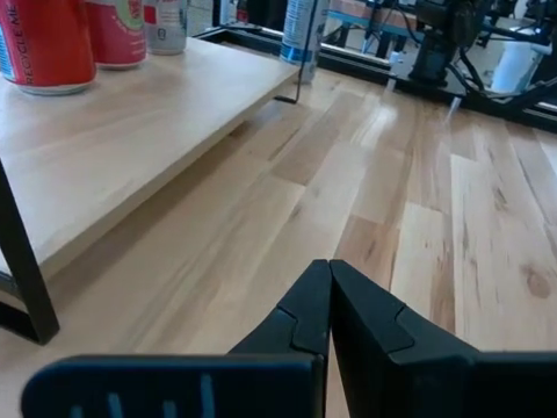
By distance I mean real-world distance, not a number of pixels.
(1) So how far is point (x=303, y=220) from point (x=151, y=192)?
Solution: around 12 cm
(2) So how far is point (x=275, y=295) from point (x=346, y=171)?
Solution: around 18 cm
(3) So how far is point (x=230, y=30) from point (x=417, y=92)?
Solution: around 35 cm
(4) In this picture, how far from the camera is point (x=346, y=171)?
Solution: around 37 cm
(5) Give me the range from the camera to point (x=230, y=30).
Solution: around 69 cm
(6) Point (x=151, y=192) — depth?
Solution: around 24 cm
